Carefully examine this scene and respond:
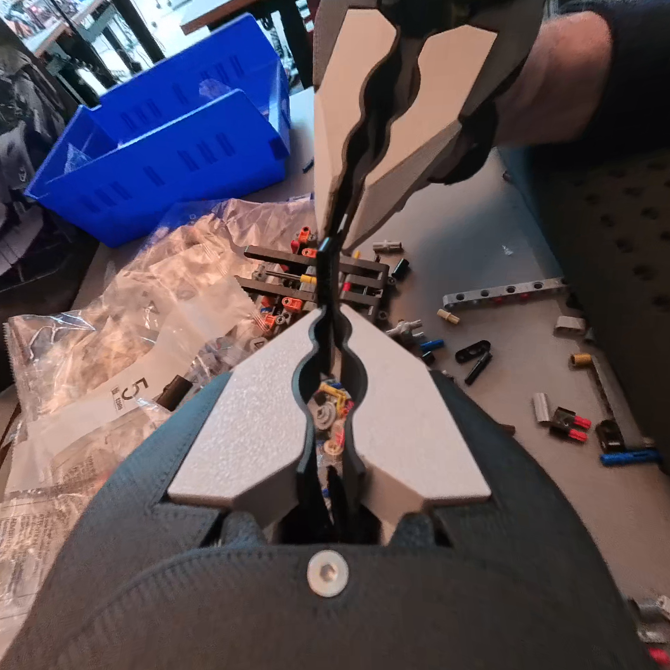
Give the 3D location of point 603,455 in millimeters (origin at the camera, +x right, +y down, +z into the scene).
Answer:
(136, 61, 169)

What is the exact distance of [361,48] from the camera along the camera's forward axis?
14.0cm

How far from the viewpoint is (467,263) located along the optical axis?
0.849 feet

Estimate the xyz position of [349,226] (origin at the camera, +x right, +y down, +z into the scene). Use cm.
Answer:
(0.6, -4.2, 13.0)

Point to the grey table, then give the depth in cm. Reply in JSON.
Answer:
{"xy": [488, 242], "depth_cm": 26.2}

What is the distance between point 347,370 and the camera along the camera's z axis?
0.102 meters

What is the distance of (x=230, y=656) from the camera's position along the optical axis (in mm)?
40

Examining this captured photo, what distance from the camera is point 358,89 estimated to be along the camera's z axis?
0.136m

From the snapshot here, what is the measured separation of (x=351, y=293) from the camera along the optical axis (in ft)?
0.826

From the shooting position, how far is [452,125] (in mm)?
128

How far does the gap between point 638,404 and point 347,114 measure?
19.5 cm

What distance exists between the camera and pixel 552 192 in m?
0.242

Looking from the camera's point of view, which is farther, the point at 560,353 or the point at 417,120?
the point at 560,353

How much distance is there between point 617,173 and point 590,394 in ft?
0.522

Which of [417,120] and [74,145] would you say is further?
[74,145]

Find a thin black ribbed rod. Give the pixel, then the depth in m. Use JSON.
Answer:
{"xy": [478, 368], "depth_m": 0.210}

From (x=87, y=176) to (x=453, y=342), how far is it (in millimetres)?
412

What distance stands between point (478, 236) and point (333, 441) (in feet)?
0.640

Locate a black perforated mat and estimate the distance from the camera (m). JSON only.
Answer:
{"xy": [642, 268], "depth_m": 0.193}

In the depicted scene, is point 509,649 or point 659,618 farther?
point 659,618
